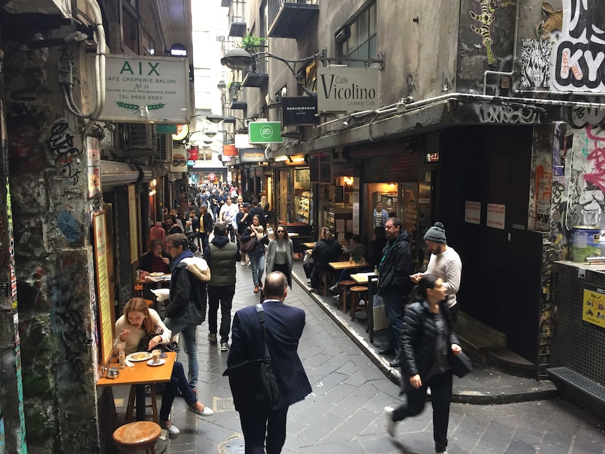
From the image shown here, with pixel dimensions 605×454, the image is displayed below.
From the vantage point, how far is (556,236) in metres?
5.69

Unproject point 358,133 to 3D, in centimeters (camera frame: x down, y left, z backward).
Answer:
(-186, -111, -901)

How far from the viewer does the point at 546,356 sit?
5.82m

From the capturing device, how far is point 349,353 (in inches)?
282

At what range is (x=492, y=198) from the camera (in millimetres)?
6625

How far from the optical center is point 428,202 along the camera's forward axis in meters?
7.67

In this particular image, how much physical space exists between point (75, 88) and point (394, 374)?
16.4 feet

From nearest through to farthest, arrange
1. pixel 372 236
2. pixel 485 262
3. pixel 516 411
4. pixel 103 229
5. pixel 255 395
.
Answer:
1. pixel 255 395
2. pixel 103 229
3. pixel 516 411
4. pixel 485 262
5. pixel 372 236

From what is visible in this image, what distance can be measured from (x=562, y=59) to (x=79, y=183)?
232 inches

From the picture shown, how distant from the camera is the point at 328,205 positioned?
14055 millimetres

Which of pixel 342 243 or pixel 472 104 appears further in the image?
pixel 342 243

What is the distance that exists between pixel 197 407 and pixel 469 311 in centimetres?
449

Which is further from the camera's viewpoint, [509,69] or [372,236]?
[372,236]

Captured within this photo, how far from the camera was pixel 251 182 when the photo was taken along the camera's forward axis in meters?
32.9

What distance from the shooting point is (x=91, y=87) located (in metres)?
3.93

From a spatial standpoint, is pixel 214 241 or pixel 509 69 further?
pixel 214 241

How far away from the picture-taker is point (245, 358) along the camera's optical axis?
3451 mm

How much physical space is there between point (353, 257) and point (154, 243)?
4.08m

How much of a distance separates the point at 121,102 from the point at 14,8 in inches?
41.8

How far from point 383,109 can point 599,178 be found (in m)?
3.38

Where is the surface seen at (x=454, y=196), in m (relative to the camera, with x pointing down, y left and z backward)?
(-0.48, -2.44, -7.25)

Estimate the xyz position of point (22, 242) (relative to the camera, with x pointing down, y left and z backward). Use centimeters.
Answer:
(13, 235, -380)

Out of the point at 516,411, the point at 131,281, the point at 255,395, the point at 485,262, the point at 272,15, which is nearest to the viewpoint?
the point at 255,395
